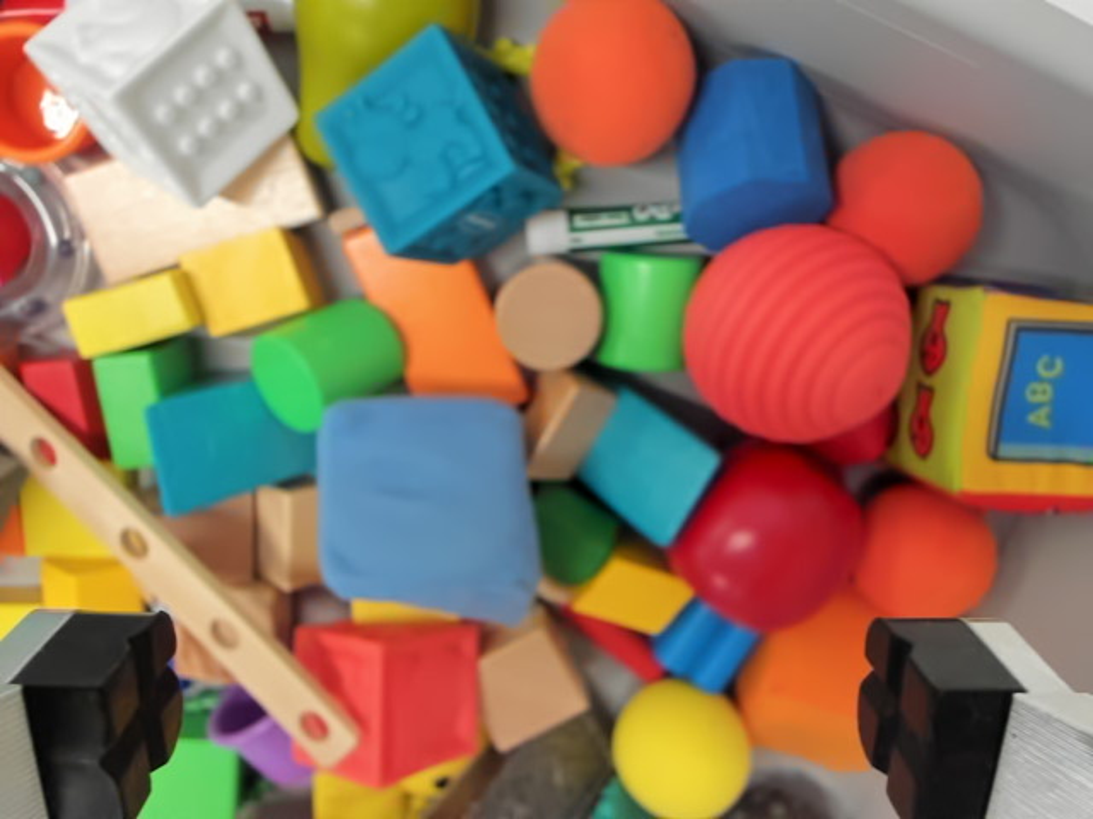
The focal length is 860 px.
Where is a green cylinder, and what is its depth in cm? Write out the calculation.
Pixel: (335, 354)
Endpoints: (263, 397), (389, 322)
Size in the image = √((389 − 263)² + (397 − 322)²) = 147 px
True size ≈ 5.9 cm
Distance = focal length × true size ÷ size in the image = 860 × 5.9 ÷ 147 = 34.5 cm
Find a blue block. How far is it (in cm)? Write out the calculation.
Pixel: (438, 145)
Endpoints: (387, 60), (497, 245)
Size in the image = √((497 − 387)² + (245 − 60)²) = 215 px
True size ≈ 7.7 cm
Distance = focal length × true size ÷ size in the image = 860 × 7.7 ÷ 215 = 30.8 cm
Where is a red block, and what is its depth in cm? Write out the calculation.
Pixel: (403, 681)
Endpoints: (386, 624), (389, 783)
Size in the image = √((389 − 386)² + (783 − 624)²) = 159 px
True size ≈ 6.0 cm
Distance = focal length × true size ÷ size in the image = 860 × 6.0 ÷ 159 = 32.5 cm
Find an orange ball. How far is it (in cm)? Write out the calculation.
Pixel: (612, 72)
Endpoints: (531, 82), (694, 82)
Size in the image = 694 − 531 = 163 px
True size ≈ 5.7 cm
Distance = focal length × true size ÷ size in the image = 860 × 5.7 ÷ 163 = 30.1 cm
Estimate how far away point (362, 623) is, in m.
0.365
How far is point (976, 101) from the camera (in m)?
0.300
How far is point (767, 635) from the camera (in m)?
0.392
